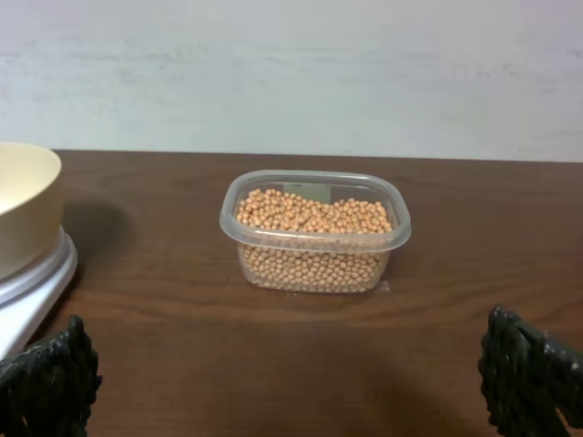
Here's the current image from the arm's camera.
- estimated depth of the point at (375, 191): 38.6 centimetres
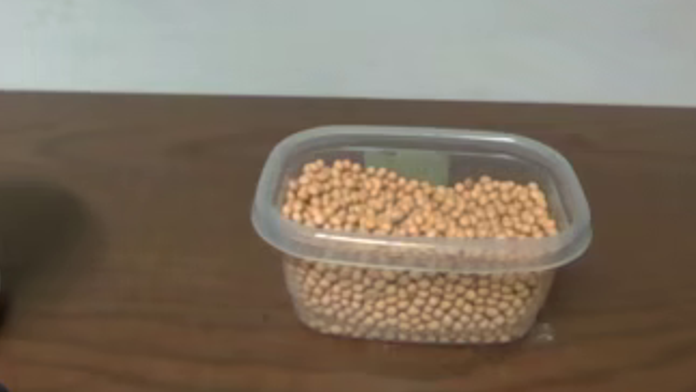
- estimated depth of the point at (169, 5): 58.2 centimetres
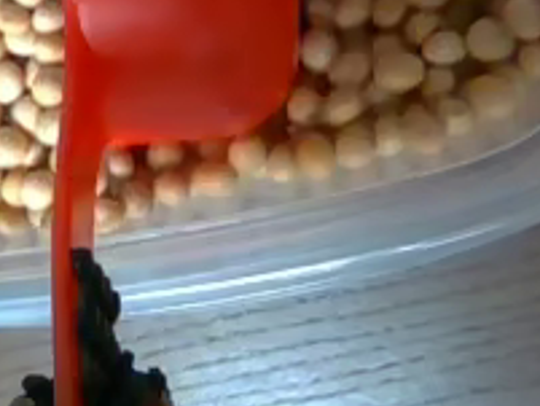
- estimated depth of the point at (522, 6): 13.2 centimetres
